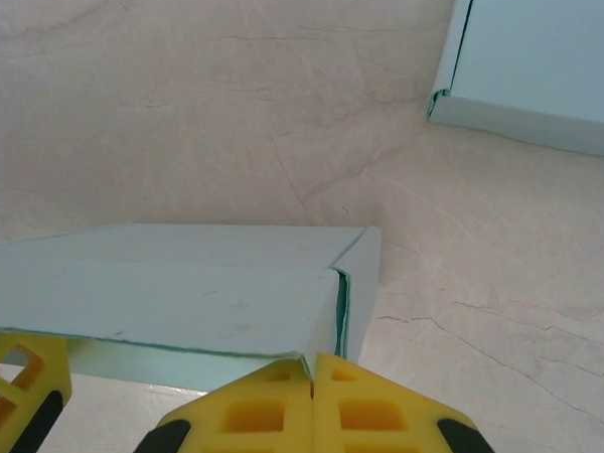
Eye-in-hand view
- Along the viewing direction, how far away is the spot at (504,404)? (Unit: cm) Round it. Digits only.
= 21
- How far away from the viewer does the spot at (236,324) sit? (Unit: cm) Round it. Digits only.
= 8
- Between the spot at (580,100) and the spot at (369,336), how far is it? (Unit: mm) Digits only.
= 153
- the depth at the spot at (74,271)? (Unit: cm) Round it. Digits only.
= 12
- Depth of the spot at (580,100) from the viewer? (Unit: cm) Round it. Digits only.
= 17
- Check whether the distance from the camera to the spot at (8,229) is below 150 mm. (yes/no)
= No.
